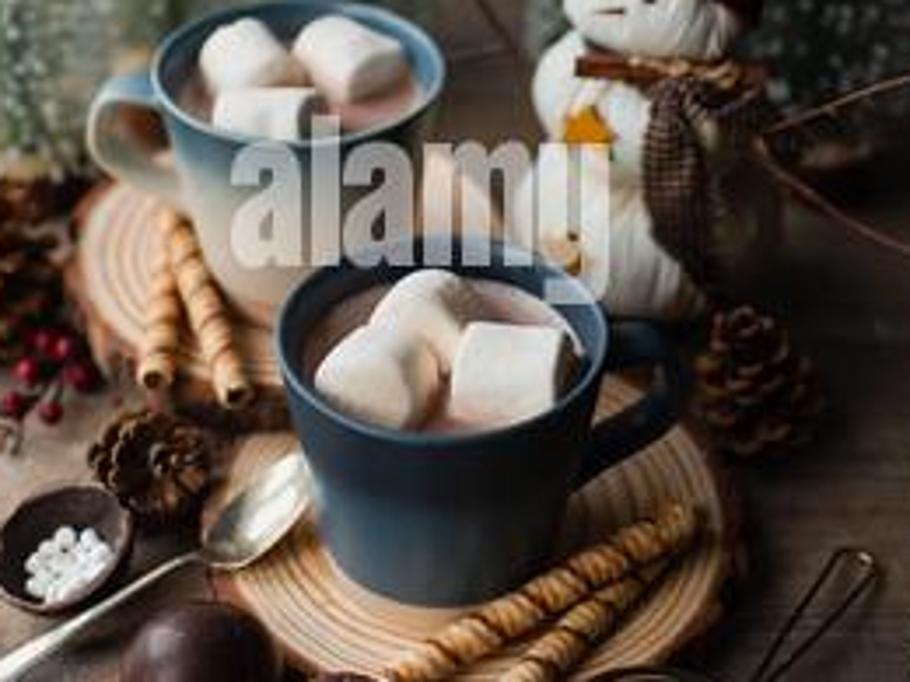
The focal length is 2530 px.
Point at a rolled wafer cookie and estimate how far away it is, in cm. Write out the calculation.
Location: (547, 599)
Edges: (397, 680), (698, 512)
Size in pixels = sqrt((698 - 397)^2 + (680 - 512)^2) = 345 px
Real size ≈ 10.0 cm
Depth = focal length * real size / size in pixels = 2530 * 10.0 / 345 = 73.3 cm
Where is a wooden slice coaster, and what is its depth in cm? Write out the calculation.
Location: (393, 627)
Edges: (229, 599), (733, 540)
Size in pixels = sqrt((733 - 229)^2 + (599 - 540)^2) = 507 px
Real size ≈ 15.0 cm
Depth = focal length * real size / size in pixels = 2530 * 15.0 / 507 = 74.9 cm
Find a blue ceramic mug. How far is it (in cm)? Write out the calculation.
Location: (467, 477)
Edges: (323, 522), (659, 334)
Size in pixels = sqrt((659 - 323)^2 + (522 - 334)^2) = 385 px
Real size ≈ 11.0 cm
Depth = focal length * real size / size in pixels = 2530 * 11.0 / 385 = 72.3 cm
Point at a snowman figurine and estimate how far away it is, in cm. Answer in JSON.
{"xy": [656, 96], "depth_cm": 81.9}
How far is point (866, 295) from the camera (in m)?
0.90
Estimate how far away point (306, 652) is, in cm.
73.2
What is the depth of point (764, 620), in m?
0.76
